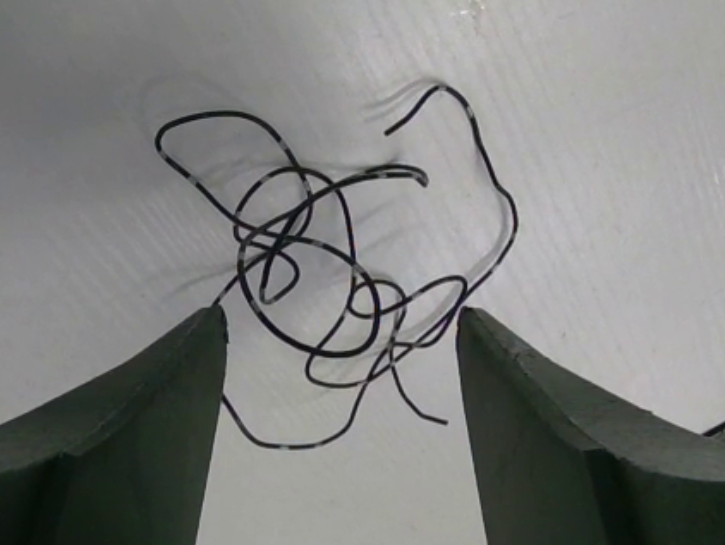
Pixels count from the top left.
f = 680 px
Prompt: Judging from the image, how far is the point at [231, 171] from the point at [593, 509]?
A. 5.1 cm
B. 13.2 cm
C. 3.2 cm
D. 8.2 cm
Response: B

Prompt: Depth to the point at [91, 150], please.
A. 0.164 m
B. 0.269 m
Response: A

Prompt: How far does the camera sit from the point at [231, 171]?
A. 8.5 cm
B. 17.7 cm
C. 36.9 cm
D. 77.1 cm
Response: B

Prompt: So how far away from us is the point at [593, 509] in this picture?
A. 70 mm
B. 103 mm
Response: A

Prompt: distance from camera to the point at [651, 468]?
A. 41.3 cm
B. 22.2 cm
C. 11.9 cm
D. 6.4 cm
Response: D

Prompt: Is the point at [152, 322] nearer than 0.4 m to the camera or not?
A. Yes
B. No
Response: A

